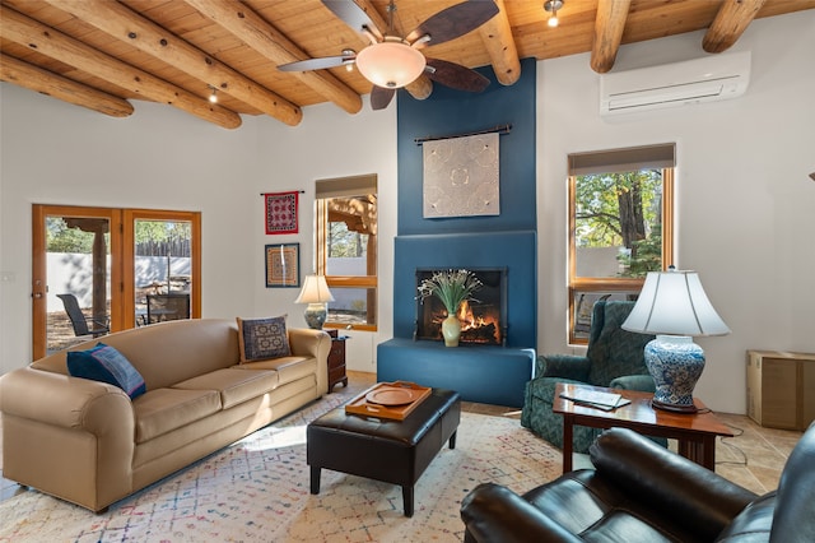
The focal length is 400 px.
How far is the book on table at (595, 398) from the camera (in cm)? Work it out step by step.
Opposite edges: (560, 393), (629, 404)
Actual size: about 38.9 cm
Size in pixels = sqrt((629 - 560)^2 + (404 - 393)^2) = 70 px
Depth = focal length * actual size / size in pixels = 400 * 38.9 / 70 = 222.3 cm
